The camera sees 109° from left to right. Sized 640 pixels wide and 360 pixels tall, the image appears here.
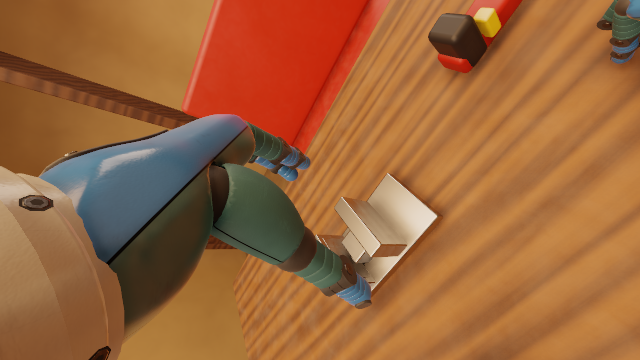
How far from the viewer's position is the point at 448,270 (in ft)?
1.104

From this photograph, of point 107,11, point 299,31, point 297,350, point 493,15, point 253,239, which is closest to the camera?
point 253,239

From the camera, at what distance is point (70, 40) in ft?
4.509

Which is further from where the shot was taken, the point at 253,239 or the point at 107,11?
the point at 107,11

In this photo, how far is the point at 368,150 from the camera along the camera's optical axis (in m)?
0.492

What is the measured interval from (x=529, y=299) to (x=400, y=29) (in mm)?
513

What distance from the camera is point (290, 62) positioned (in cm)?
101.3

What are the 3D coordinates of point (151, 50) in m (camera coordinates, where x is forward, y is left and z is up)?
(1.561, 1.140, 0.877)

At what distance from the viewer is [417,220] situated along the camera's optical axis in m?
0.362

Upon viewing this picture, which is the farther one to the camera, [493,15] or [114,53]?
[114,53]

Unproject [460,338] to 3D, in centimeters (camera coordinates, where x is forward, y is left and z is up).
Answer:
(31.1, -18.9, -21.4)

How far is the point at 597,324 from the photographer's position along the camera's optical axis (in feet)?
0.752

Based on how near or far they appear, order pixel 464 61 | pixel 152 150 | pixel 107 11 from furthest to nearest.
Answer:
pixel 107 11
pixel 464 61
pixel 152 150

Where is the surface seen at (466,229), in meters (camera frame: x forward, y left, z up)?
(0.329, -0.209, -0.071)

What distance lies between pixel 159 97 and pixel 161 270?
2.139 meters

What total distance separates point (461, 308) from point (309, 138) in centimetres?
97.6

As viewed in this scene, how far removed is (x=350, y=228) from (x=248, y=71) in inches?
34.09

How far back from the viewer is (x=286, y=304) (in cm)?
60.4

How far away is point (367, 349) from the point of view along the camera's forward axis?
0.409 m

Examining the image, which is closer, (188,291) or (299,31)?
(299,31)

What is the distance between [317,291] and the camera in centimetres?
52.8

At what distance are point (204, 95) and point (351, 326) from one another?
3.135ft

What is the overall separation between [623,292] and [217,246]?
2.101 metres
